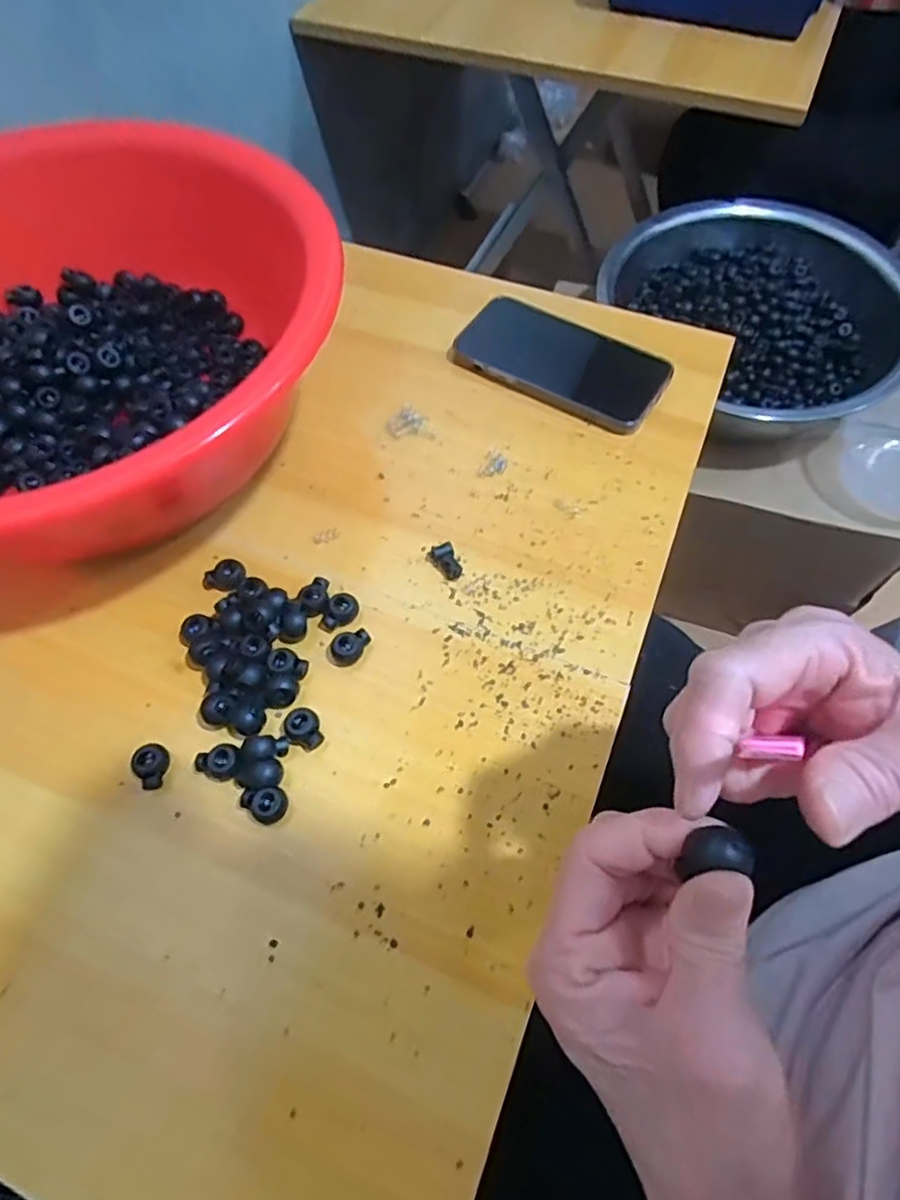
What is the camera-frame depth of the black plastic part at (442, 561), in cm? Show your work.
Edge pixels: (436, 545), (454, 581)
True size across the line of sight ≈ 2.4 cm
Size in pixels = √((454 − 436)² + (581 − 545)²) = 40 px
Focal length ≈ 640 px
Depth = focal length × true size ÷ size in pixels = 640 × 2.4 ÷ 40 = 38.4 cm
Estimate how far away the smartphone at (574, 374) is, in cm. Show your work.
Edge pixels: (467, 325), (656, 404)
True size across the line of sight ≈ 14.8 cm
Size in pixels = √((656 − 467)² + (404 − 325)²) = 205 px
Depth = focal length × true size ÷ size in pixels = 640 × 14.8 ÷ 205 = 46.2 cm
